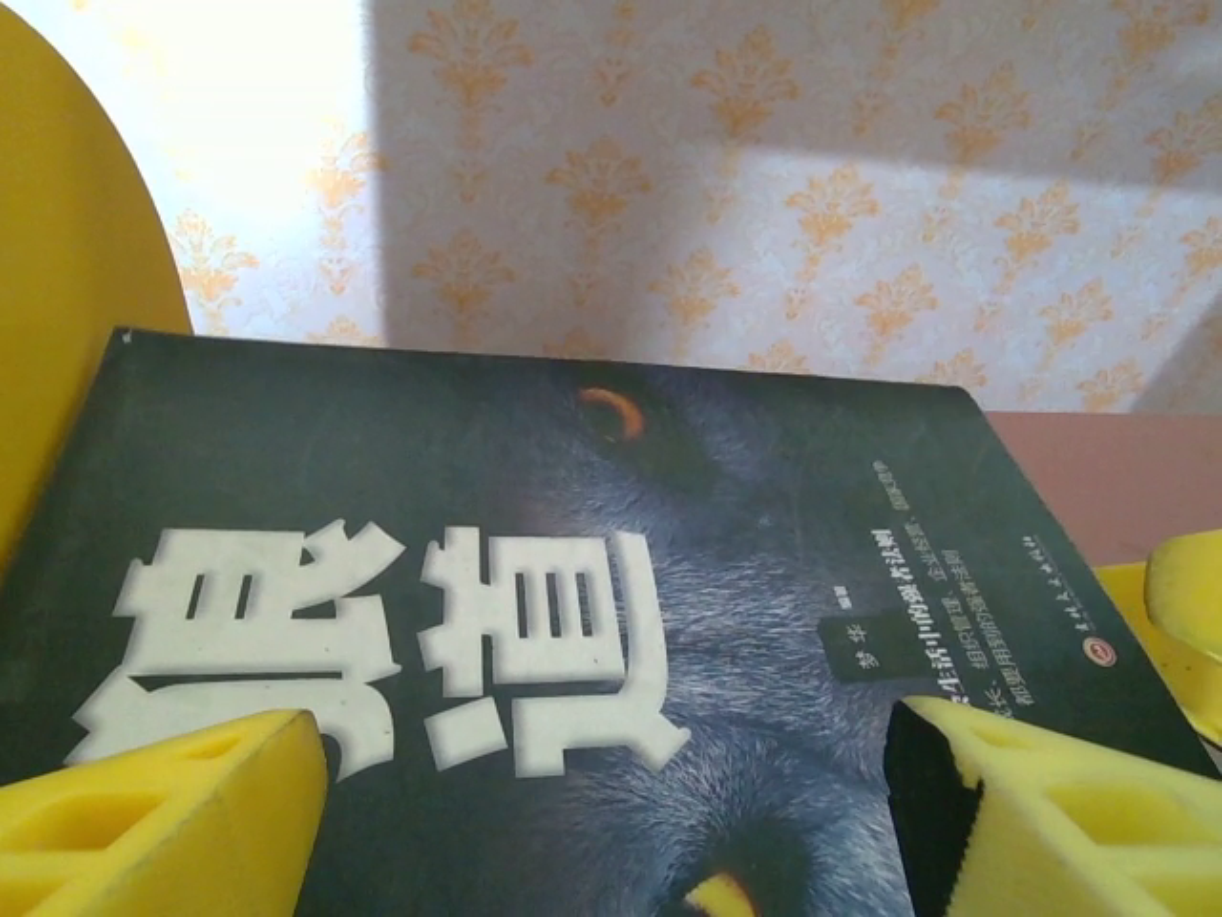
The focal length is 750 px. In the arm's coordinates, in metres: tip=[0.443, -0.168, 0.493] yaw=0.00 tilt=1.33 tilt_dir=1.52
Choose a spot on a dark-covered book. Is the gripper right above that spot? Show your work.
Dark-covered book: pixel (573, 554)
Where the gripper would land: (578, 830)
Gap right in the picture ≈ -0.003 m
Gap up in the picture ≈ 0.051 m
Picture right, in the arm's axes = (cos(yaw), sin(yaw)) = (cos(0.00), sin(0.00)) = (1.000, 0.000)
Picture up, in the arm's axes = (-sin(yaw), cos(yaw)) = (0.000, 1.000)
Move = gap right × picture right + gap up × picture up = -0.003 × (1.000, 0.000) + 0.051 × (0.000, 1.000) = (-0.003, 0.051) m
New position = tip + move = (0.443, -0.168) + (-0.003, 0.051) = (0.440, -0.117) m
Length of the move = √((-0.003)² + 0.051²) = 0.051 m
Lined up (within 0.02 m)? 0.051 ≥ 0.02, so no
